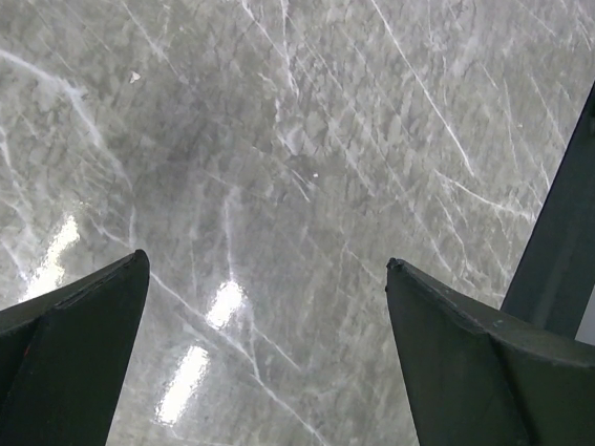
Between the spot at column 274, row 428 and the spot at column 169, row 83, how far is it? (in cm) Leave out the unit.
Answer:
28.8
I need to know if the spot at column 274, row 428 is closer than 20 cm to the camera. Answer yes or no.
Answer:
No
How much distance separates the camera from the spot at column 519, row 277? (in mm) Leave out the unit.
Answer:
446
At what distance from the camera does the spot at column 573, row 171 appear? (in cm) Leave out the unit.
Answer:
47.1
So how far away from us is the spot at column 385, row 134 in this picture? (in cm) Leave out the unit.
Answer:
37.1
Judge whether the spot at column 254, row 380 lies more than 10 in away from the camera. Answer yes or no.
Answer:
Yes
